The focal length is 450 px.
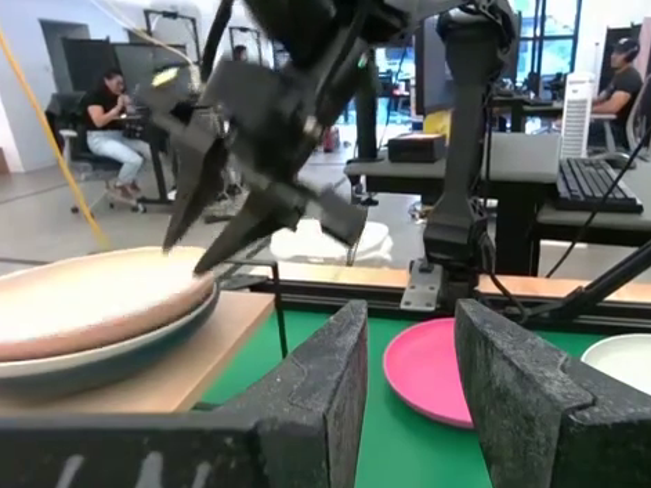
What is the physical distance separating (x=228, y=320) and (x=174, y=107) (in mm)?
175

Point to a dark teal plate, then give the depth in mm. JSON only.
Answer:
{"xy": [97, 368], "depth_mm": 282}

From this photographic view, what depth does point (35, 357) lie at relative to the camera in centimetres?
26.8

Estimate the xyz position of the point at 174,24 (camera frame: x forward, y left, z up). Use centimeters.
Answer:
(466.7, 150.1, 221.3)

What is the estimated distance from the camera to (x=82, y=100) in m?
3.915

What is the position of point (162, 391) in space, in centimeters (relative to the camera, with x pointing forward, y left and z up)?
(30.8, 10.7, -9.8)

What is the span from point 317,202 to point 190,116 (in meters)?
0.104

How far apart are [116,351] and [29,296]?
0.398 ft

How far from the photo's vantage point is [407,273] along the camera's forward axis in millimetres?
775

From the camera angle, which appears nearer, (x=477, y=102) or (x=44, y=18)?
(x=477, y=102)

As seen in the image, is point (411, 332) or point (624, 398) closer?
point (624, 398)

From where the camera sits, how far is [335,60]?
11.92 inches

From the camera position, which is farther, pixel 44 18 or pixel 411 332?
pixel 44 18

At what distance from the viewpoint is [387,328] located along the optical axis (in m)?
0.623

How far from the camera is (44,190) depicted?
4941 millimetres

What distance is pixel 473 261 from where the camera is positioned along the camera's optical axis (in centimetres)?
61.9

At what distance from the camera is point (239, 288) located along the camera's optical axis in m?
0.736

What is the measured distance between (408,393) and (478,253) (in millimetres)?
231
